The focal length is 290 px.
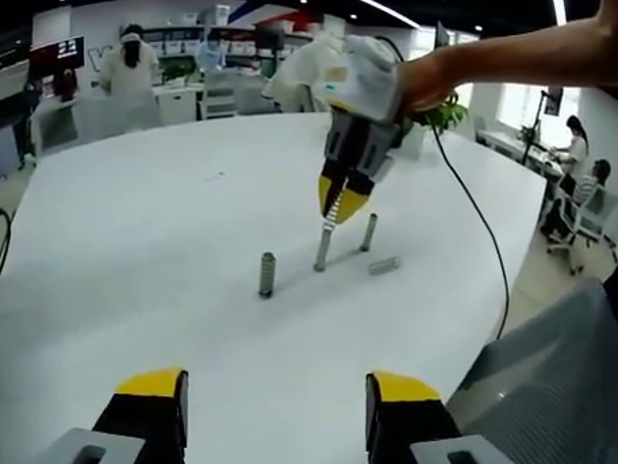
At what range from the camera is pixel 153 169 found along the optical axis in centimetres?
61.1

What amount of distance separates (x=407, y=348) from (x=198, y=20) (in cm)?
613.4

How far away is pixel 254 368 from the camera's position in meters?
0.24

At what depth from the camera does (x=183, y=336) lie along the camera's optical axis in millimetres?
258

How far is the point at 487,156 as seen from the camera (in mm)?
1382

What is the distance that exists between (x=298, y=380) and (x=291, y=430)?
51 mm

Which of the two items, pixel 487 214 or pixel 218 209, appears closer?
pixel 218 209

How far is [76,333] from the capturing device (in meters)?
0.22

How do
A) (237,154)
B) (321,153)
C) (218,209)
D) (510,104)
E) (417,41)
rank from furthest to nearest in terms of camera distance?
(417,41) > (510,104) > (321,153) > (237,154) > (218,209)

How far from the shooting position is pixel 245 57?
15.698 ft

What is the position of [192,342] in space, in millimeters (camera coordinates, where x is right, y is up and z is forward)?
(-115, -111, 253)

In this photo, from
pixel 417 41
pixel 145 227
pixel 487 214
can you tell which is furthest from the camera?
pixel 417 41

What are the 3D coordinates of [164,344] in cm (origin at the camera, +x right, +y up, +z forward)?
(-14.4, -11.3, 24.5)

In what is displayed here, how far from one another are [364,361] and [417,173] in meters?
0.67

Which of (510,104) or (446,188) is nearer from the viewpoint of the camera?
(446,188)

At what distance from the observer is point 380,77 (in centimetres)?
21.8

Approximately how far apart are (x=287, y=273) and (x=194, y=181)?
1.102 feet

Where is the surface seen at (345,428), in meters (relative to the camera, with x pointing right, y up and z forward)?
(0.035, -0.167, 0.203)

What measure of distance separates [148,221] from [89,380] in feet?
0.97

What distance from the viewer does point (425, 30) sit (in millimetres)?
4664

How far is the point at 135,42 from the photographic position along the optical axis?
1635 millimetres

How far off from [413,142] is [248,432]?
3.142 feet
